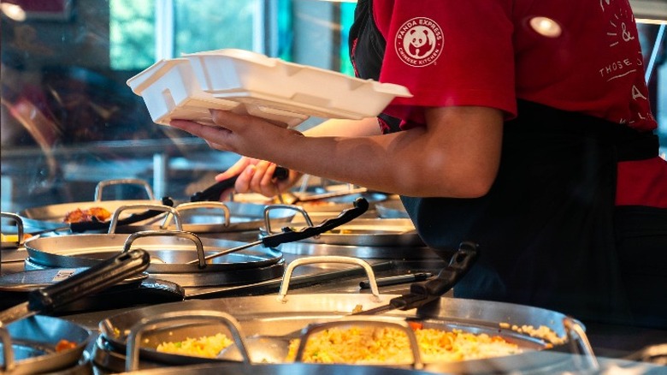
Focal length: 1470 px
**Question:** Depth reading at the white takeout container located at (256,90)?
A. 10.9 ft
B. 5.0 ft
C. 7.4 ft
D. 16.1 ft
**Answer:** B

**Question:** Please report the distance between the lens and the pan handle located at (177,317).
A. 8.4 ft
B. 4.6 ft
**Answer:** B

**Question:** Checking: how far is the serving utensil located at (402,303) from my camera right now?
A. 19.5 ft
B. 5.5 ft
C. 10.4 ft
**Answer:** B

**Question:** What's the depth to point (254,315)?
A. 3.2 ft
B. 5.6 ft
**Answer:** B

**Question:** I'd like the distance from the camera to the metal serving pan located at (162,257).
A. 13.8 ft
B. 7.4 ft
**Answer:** B

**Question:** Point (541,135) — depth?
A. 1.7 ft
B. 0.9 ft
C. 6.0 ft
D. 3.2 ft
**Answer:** C

